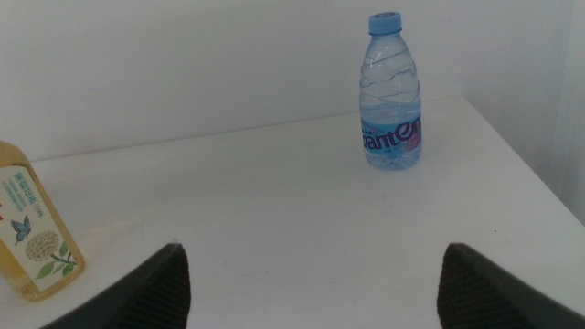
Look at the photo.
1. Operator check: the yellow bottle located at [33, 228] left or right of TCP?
left
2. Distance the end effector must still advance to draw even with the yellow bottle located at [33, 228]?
21.4 centimetres
